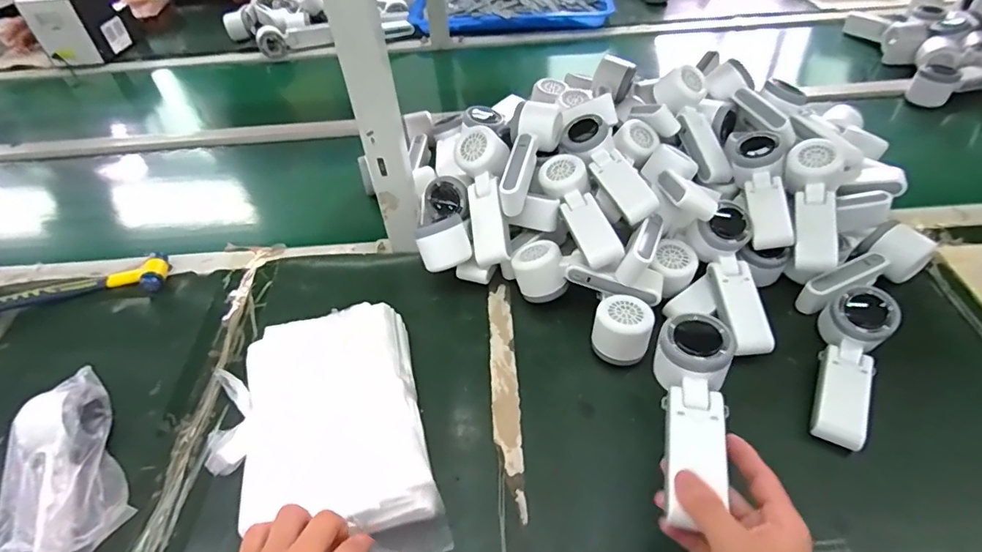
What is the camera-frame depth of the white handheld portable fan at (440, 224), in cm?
61.4
